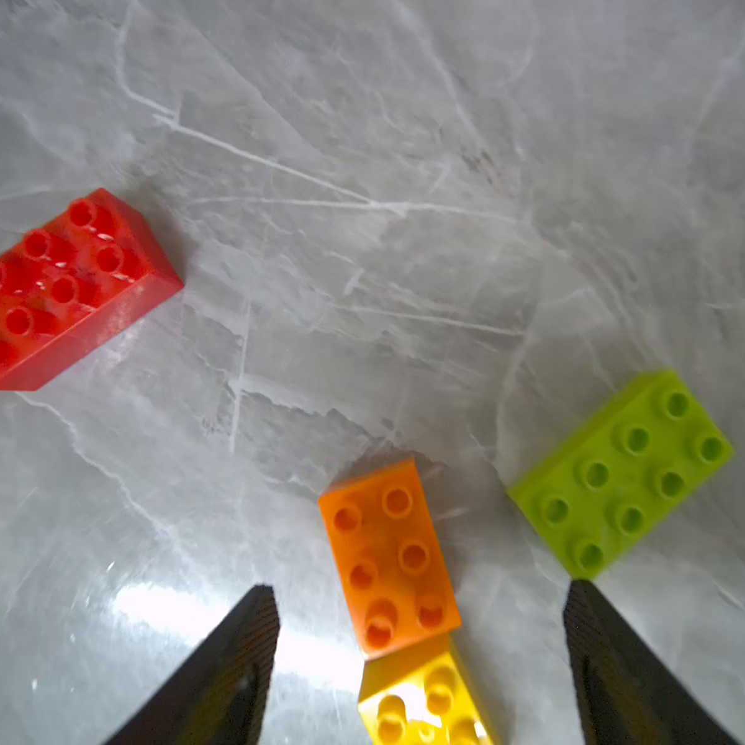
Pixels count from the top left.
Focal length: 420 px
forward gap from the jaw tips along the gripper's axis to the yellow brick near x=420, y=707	9 mm
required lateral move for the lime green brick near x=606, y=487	right
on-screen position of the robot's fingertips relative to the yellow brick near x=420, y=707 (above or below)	above
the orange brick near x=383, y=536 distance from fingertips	36 mm
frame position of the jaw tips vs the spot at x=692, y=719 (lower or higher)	higher
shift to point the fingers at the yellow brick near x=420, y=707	right 2 mm / down 56 mm
